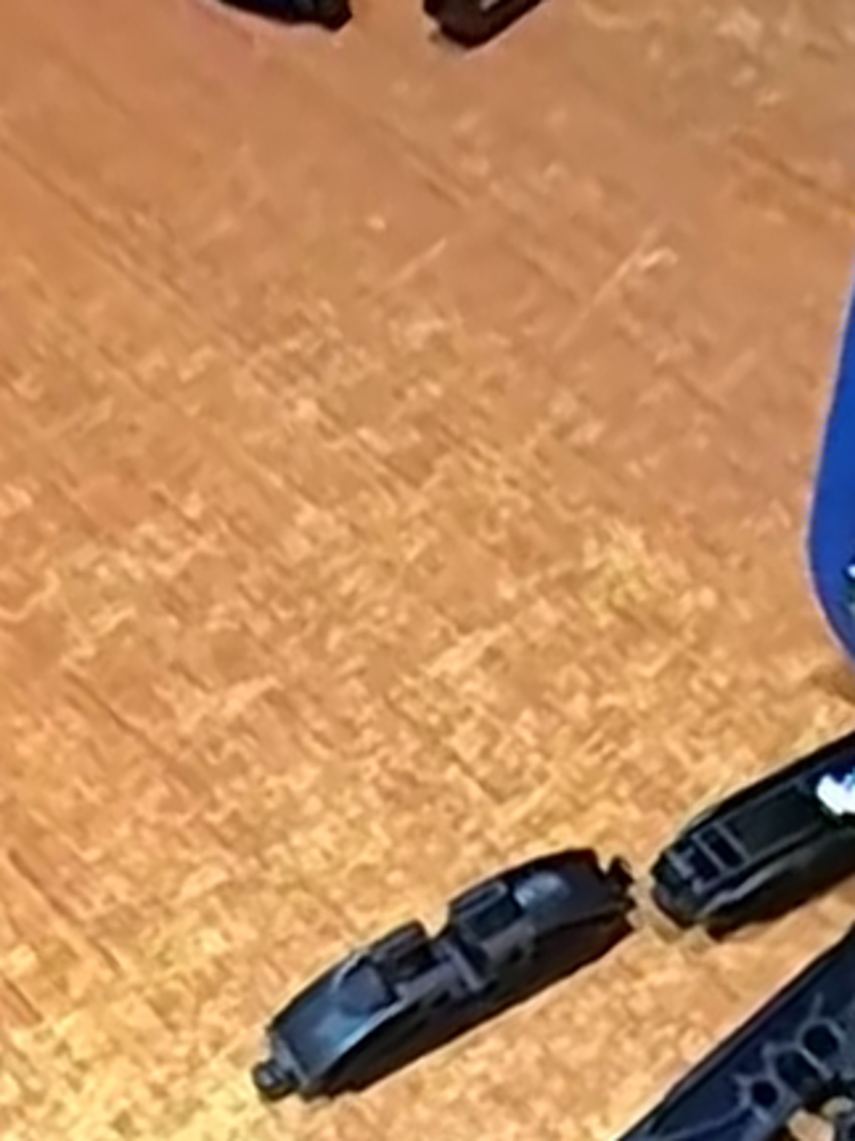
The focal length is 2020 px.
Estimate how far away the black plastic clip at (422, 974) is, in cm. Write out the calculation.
Opposite edges: (253, 1077), (629, 873)
Real span ≈ 8.2 cm
Span in pixels = sqrt((629 - 253)^2 + (1077 - 873)^2) = 428 px
Depth = focal length * real span / span in pixels = 2020 * 8.2 / 428 = 38.7 cm
